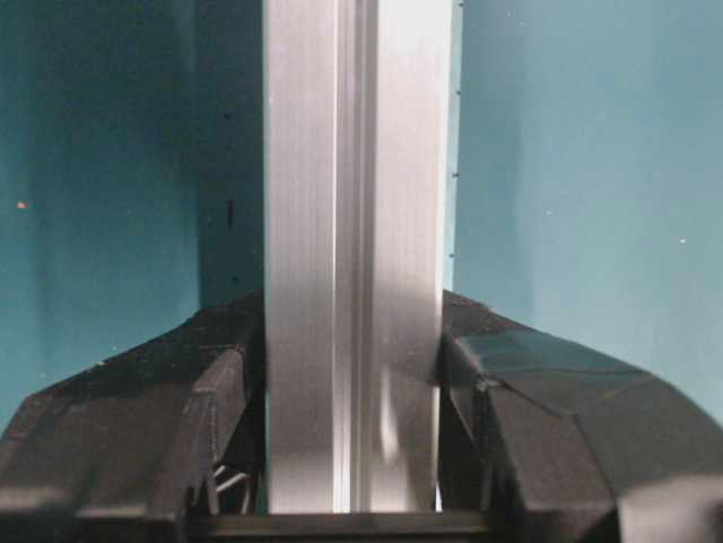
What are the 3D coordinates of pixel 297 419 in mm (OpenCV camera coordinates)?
(-8, 25, 118)

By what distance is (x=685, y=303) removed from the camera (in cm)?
18.3

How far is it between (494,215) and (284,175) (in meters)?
0.079

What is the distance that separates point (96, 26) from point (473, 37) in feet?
0.292

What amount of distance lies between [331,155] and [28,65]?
9.4cm

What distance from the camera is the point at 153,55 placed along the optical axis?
0.168 metres

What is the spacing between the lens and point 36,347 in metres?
0.179

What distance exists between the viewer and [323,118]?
115mm

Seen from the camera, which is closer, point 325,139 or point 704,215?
point 325,139

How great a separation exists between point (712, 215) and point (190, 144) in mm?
130

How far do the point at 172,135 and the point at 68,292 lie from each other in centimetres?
4.6

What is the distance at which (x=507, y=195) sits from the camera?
179 mm

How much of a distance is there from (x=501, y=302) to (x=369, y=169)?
0.080 meters

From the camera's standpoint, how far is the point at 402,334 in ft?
0.380

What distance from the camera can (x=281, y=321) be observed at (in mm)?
116

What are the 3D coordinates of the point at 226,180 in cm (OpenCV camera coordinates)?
(-2.9, -2.1, 17.2)

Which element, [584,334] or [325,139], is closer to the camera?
[325,139]

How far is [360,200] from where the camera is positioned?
117mm

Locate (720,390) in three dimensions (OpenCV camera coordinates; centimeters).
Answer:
(9.7, 3.2, 18.6)

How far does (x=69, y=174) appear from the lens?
172mm
